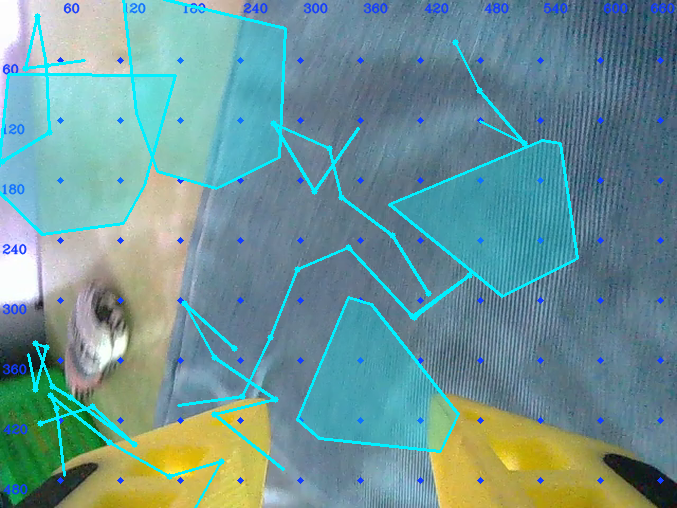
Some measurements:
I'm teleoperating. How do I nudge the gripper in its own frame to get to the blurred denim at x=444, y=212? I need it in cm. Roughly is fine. 3 right / 3 up / 5 forward
